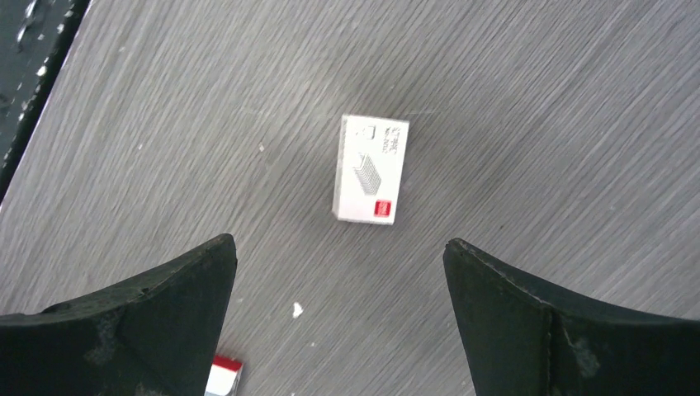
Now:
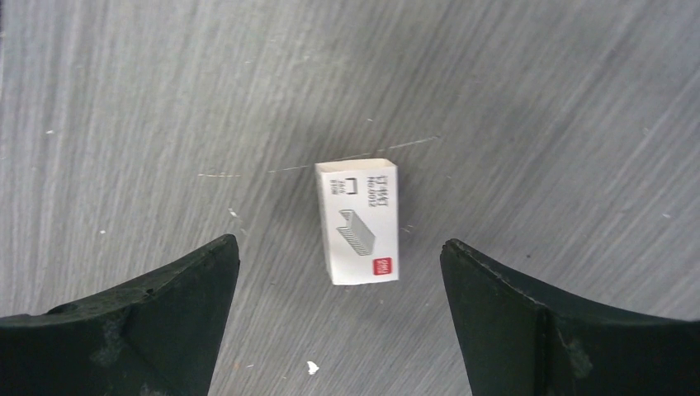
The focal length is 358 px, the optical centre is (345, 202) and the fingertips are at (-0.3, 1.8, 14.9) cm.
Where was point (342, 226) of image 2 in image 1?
[356, 166]
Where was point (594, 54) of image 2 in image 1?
[570, 66]
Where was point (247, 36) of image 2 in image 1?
[310, 2]
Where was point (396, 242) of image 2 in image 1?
[398, 188]
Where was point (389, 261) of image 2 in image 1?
[389, 204]
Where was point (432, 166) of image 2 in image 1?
[436, 134]
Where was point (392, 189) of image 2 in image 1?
[402, 141]
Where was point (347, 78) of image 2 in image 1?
[381, 49]
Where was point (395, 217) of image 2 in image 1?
[401, 166]
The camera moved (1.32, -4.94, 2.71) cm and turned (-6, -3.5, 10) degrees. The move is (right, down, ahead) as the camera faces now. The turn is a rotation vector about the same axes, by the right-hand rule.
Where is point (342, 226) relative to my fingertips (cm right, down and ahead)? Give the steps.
Same point in image 1: (356, 166)
Lens distortion: small
Without the rotation = (356, 166) rotated by (6, 3.5, -10) degrees = (368, 124)
Disparity in y = 124 - 226 = -102 px
Pixels from centre = 124 - 202 = -78 px
Depth = (focal length * move down - pixels from centre * move ahead) / disparity = (358 * (-4.94) - (-78) * 2.71) / (-102) = (-1768.52 - (-211.38)) / (-102) = -1557.14 / (-102) = 15.3 cm
Right of the camera = (x - centre x) * depth / focal length = (342 - 345) * 15.3 / 358 = -0.1 cm
Down from the camera = (y - centre y) * depth / focal length = (226 - 202) * 15.3 / 358 = 1.0 cm
From the fingertips = (right, down, depth) - fingertips = (-0.1, 1.0, 15.3) - (-0.3, 1.8, 14.9) = (0.2, -0.8, 0.4) cm
If I closed now, would that point be between the fingertips? maybe
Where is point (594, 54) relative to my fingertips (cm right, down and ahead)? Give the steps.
Same point in image 1: (570, 66)
Lens distortion: small
Without the rotation = (570, 66) rotated by (6, 3.5, -10) degrees = (582, -29)
Disparity in y = -29 - 54 = -83 px
Pixels from centre = -29 - 202 = -231 px
Depth = (focal length * move down - pixels from centre * move ahead) / disparity = (358 * (-4.94) - (-231) * 2.71) / (-83) = (-1768.52 - (-626.01)) / (-83) = -1142.51 / (-83) = 13.8 cm
Right of the camera ≈ 9.8 cm
Down from the camera ≈ -5.7 cm
From the fingertips = (right, down, depth) - fingertips = (9.8, -5.7, 13.8) - (-0.3, 1.8, 14.9) = (10.1, -7.5, -1.1) cm
If I closed now, would that point be between the fingertips? no
